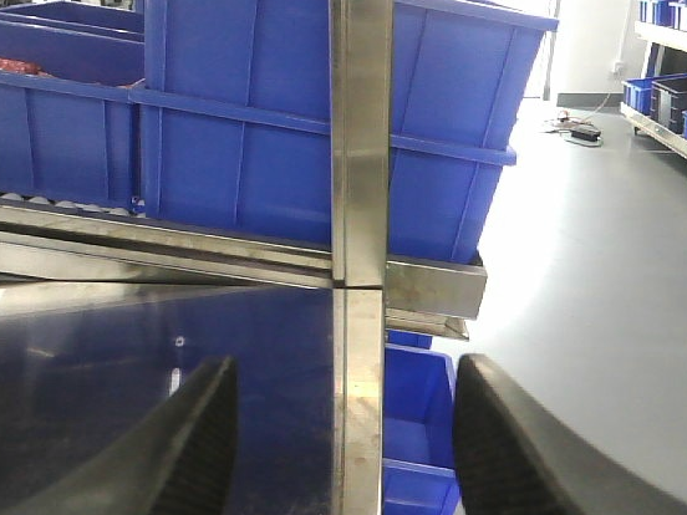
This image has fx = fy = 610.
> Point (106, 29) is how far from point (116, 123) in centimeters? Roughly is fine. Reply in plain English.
43 centimeters
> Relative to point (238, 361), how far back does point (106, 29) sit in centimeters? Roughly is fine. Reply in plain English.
53 centimeters more distance.
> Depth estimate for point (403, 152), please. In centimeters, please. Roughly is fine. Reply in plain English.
I'd say 75 centimeters.
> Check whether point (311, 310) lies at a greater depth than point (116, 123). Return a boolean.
false
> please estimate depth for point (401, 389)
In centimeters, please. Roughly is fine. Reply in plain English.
Looks like 130 centimeters.
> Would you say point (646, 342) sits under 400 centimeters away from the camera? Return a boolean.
true
